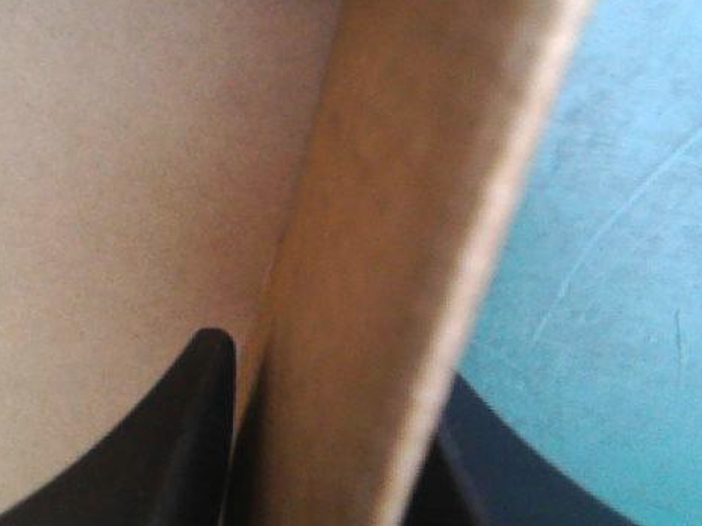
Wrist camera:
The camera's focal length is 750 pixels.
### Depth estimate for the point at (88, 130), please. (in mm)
Looks like 143 millimetres.

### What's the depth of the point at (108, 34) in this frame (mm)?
Its depth is about 136 millimetres.

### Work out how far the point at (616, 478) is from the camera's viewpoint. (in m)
0.170 metres, roughly.

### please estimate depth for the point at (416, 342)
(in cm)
Roughly 7.2 centimetres.

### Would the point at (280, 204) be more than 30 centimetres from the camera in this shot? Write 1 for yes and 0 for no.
0

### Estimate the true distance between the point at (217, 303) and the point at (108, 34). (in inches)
My estimate is 2.3 inches.

